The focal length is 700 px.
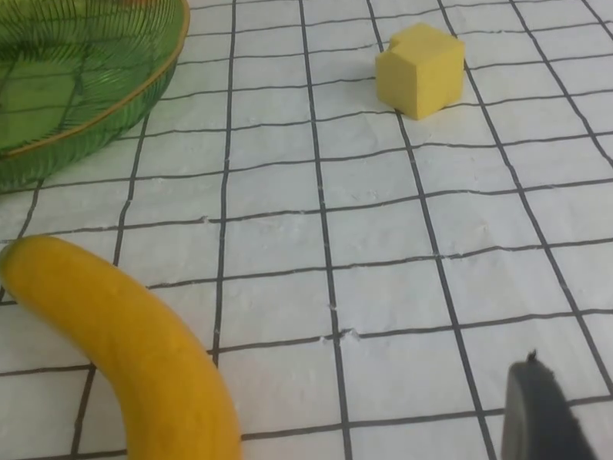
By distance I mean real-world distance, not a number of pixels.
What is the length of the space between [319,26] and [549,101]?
169 mm

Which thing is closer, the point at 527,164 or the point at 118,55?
the point at 527,164

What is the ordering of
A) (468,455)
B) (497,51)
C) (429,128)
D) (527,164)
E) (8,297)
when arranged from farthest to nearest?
(497,51)
(429,128)
(527,164)
(8,297)
(468,455)

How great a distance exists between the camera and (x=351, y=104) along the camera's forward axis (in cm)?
39.7

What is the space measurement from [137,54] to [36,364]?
0.774 ft

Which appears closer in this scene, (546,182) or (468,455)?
(468,455)

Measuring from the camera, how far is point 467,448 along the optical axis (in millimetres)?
230

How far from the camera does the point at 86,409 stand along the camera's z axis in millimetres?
262

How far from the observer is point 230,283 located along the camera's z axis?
30.2 centimetres

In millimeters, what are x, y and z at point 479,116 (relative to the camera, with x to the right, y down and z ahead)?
(93, -61, 373)

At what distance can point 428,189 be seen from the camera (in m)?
0.333

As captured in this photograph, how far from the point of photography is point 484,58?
0.417 m

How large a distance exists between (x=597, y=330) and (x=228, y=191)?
0.600 feet

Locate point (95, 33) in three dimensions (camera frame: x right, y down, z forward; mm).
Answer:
(-139, -130, 474)

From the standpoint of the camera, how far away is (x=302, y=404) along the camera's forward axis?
251 millimetres

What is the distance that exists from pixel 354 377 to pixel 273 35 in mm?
284

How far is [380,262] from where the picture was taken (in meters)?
0.301
